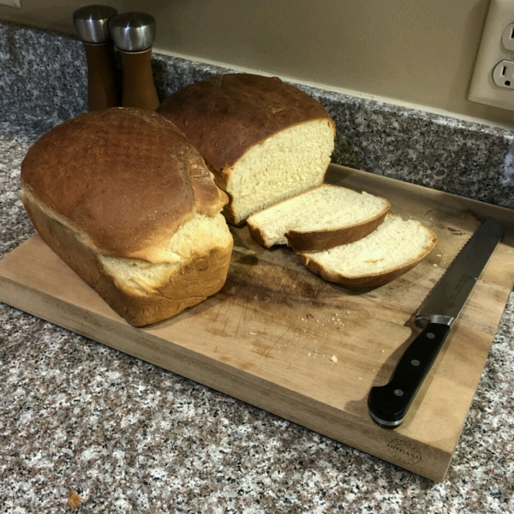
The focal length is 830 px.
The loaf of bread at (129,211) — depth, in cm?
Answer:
About 77.0 cm.
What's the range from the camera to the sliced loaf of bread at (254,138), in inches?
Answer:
Looks like 35.5 in.
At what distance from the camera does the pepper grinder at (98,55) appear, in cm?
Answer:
The depth is 101.6 cm.
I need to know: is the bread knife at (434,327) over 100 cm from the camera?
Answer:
no
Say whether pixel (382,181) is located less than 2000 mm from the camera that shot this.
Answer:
yes
